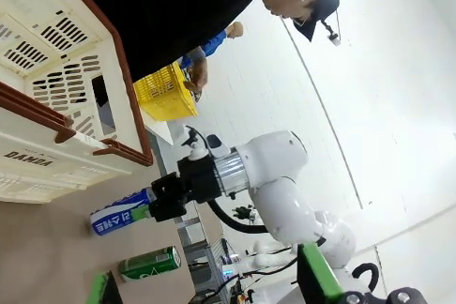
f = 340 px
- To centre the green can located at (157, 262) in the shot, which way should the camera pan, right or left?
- Left.
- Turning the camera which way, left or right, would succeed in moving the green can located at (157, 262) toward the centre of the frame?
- Left.
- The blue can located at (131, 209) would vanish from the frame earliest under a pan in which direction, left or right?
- Right.
